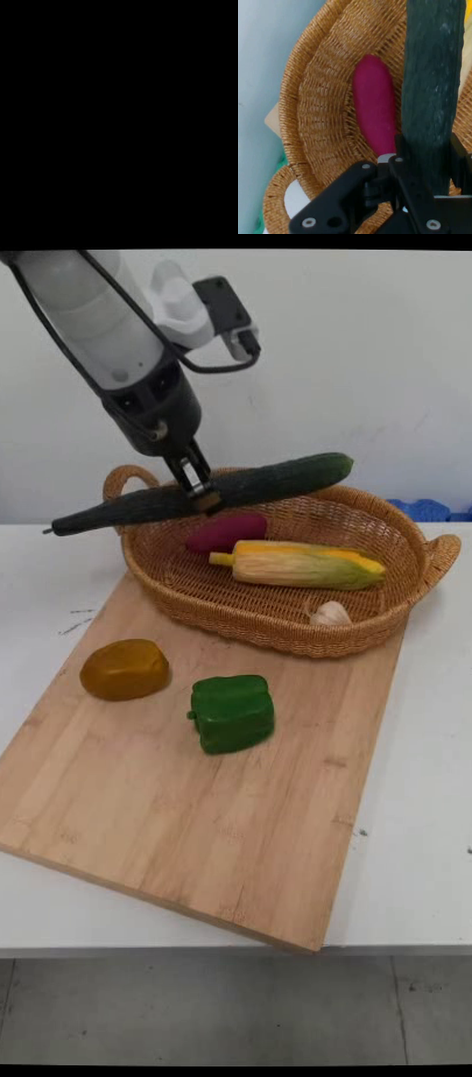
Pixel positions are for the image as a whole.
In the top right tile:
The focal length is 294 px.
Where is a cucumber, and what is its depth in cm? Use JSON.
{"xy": [432, 87], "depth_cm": 16.4}
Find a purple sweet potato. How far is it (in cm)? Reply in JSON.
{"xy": [374, 110], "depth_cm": 30.5}
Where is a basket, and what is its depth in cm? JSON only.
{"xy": [314, 97], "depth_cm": 33.3}
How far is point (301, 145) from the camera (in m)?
0.310
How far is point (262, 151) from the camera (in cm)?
51.7
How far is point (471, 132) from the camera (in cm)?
32.3
